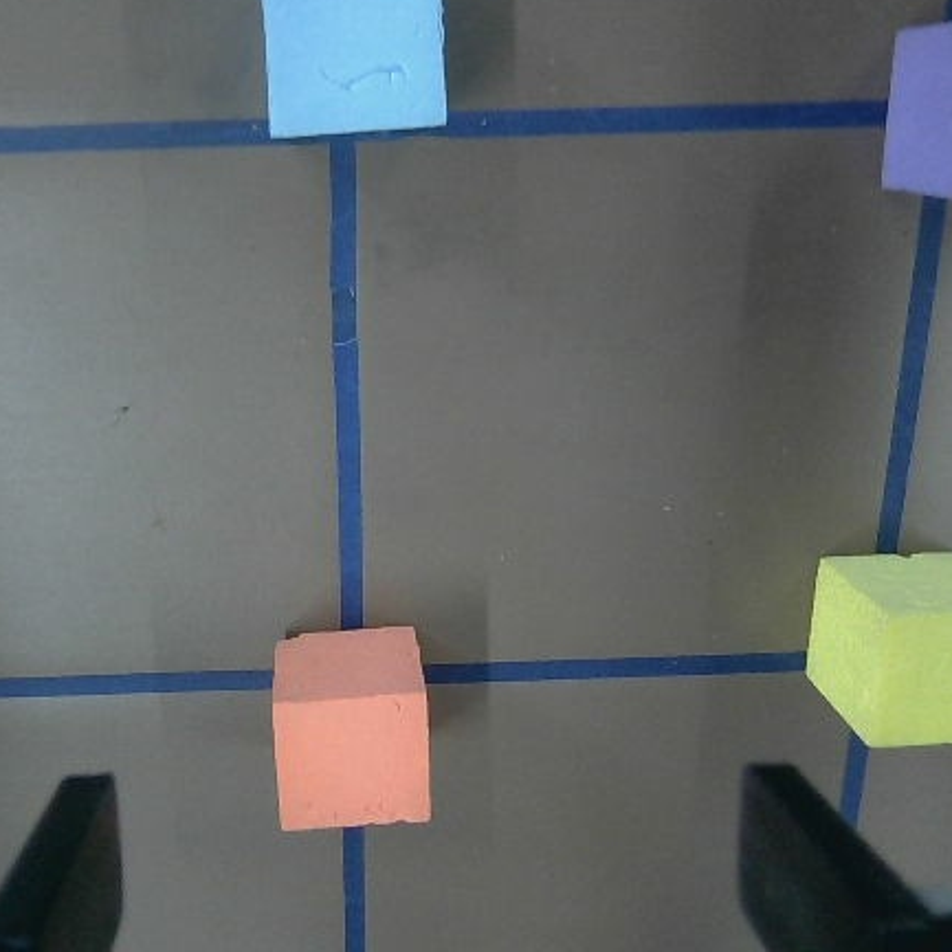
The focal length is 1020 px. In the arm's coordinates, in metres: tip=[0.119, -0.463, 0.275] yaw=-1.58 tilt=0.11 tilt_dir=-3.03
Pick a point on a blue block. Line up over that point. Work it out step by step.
Blue block: at (355, 38)
Going straight down, the gripper lands at: (367, 421)
Offset right in the picture ≈ -0.003 m
Offset up in the picture ≈ 0.142 m
Picture right, in the arm's axes = (cos(yaw), sin(yaw)) = (cos(-1.58), sin(-1.58)) = (-0.009, -1.000)
Picture up, in the arm's axes = (-sin(yaw), cos(yaw)) = (1.000, -0.009)
Move = offset right × picture right + offset up × picture up = -0.003 × (-0.009, -1.000) + 0.142 × (1.000, -0.009) = (0.142, 0.002) m
Target = tip + move = (0.119, -0.463) + (0.142, 0.002) = (0.261, -0.461) m
Length of the move = √(0.142² + 0.002²) = 0.142 m
Already lined up (within 0.02 m)? 0.142 ≥ 0.02, so no
